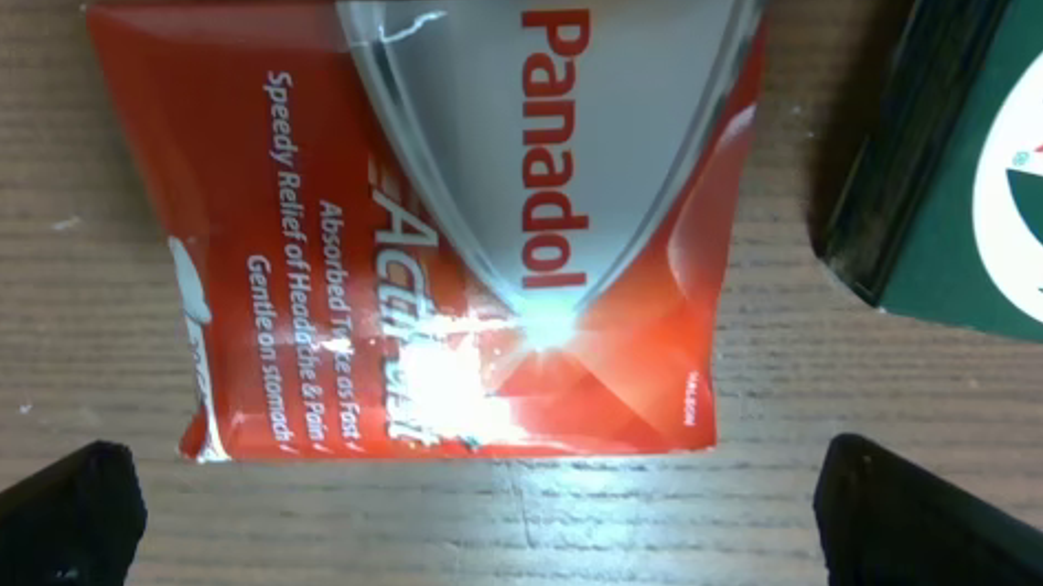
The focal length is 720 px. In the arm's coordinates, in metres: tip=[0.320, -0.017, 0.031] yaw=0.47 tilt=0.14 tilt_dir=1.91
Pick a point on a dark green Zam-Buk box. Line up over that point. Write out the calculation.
Dark green Zam-Buk box: pixel (993, 234)
Going straight down, the gripper lands at: (454, 420)
Offset right in the picture ≈ 0.080 m
Offset up in the picture ≈ 0.028 m
Picture right, in the arm's axes = (cos(yaw), sin(yaw)) = (cos(0.47), sin(0.47)) = (0.892, 0.453)
Picture up, in the arm's axes = (-sin(yaw), cos(yaw)) = (-0.453, 0.892)
Move = offset right * picture right + offset up * picture up = 0.080 * (0.892, 0.453) + 0.028 * (-0.453, 0.892) = (0.059, 0.061) m
Goal = tip + move = (0.320, -0.017) + (0.059, 0.061) = (0.379, 0.044) m
Distance to move = sqrt(0.059^2 + 0.061^2) = 0.085 m
Already lined up (within 0.02 m)? 0.085 >= 0.02, so no
